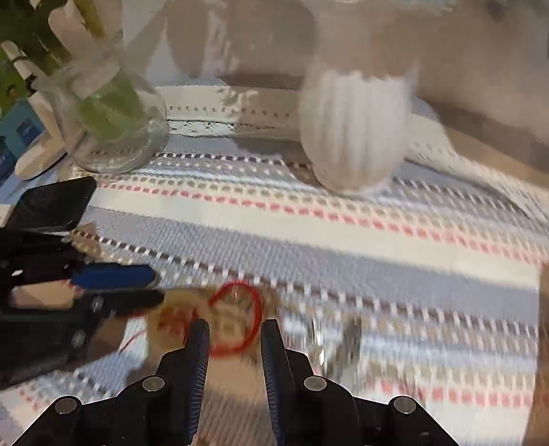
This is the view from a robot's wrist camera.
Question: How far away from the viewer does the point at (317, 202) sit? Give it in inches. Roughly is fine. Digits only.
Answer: 10

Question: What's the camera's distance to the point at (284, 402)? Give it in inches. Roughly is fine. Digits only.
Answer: 3

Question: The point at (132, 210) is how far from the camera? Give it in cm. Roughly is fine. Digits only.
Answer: 27

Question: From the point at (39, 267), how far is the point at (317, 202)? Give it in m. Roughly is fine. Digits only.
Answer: 0.22

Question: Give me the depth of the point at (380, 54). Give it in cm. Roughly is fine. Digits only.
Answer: 16

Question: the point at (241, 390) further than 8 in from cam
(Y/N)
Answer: N

